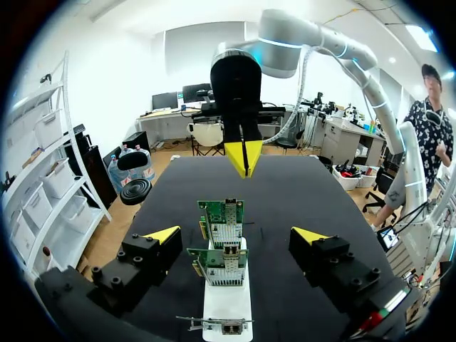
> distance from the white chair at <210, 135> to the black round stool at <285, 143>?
About 98.9 centimetres.
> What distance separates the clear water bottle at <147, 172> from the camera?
About 170.2 centimetres.
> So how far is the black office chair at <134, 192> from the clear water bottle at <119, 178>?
About 76.6 centimetres.
